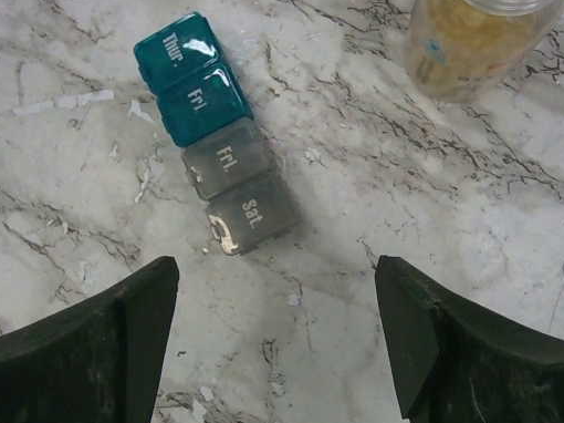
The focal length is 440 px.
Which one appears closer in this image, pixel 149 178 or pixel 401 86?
pixel 401 86

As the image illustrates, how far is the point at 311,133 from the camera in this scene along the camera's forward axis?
21.9 centimetres

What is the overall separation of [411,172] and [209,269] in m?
0.114

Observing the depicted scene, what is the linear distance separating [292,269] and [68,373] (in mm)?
149

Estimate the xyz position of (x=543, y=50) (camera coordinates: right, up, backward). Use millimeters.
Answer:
(124, 76, -200)

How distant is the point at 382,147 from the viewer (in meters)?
0.213

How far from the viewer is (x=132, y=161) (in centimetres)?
23.7

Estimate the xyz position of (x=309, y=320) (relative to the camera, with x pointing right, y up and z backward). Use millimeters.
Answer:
(14, -54, -218)

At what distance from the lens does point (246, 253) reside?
0.211 meters

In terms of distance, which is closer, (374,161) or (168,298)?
(168,298)

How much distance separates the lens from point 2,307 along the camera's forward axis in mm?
250

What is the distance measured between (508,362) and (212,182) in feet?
0.530

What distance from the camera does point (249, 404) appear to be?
222 mm

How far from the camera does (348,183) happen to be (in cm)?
21.5

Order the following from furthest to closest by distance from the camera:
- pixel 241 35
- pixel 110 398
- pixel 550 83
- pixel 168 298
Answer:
1. pixel 241 35
2. pixel 550 83
3. pixel 168 298
4. pixel 110 398

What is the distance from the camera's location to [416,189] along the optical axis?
0.209m

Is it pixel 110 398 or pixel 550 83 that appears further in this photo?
pixel 550 83

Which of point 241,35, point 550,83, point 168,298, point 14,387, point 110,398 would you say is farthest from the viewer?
point 241,35

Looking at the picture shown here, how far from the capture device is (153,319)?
0.123m

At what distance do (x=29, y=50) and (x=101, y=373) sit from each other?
0.754 ft

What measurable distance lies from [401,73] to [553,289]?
4.91 inches

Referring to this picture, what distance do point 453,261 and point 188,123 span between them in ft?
0.467

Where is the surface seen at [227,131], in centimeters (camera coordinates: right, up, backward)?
(-2.5, 3.7, -20.4)
